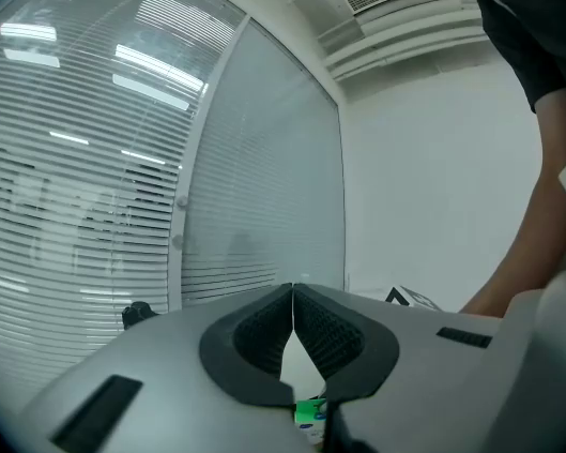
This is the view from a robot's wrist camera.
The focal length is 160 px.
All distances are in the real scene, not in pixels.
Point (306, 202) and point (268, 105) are 0.589 m apart.
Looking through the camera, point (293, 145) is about 0.863 m away.
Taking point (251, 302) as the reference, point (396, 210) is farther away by 0.913 m.
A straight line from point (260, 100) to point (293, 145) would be 0.310 m long.
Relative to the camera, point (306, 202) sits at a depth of 0.911 m.
